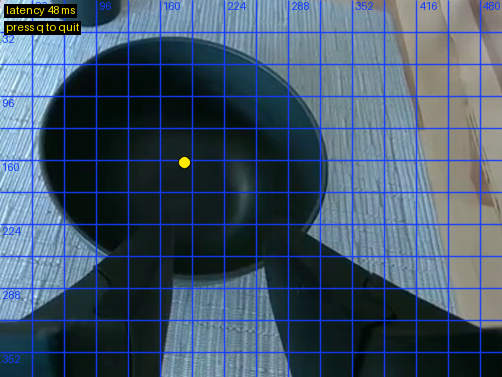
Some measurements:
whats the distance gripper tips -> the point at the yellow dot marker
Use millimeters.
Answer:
184 millimeters.
